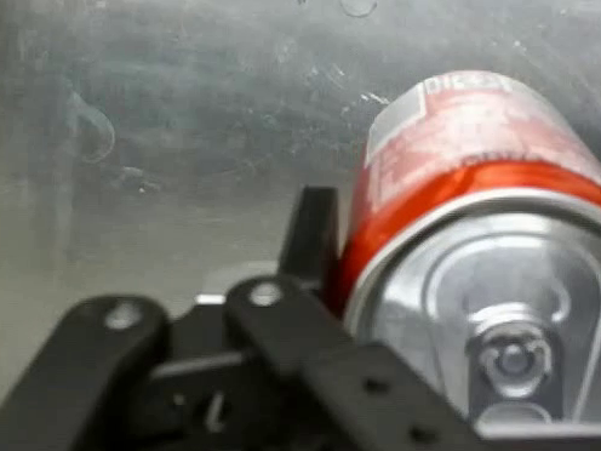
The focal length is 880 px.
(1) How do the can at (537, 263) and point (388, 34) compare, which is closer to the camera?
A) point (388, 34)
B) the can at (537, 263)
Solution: B) the can at (537, 263)
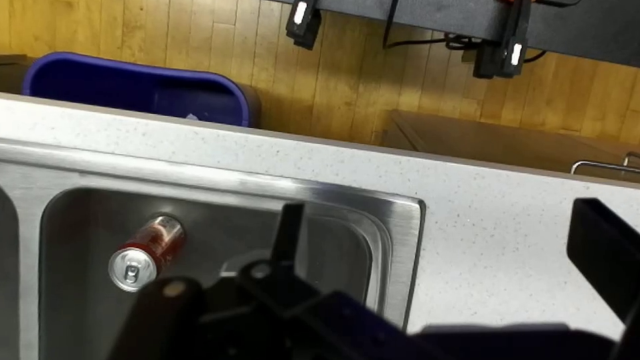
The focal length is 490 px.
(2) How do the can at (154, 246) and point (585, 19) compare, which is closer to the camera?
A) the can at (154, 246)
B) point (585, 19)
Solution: B) point (585, 19)
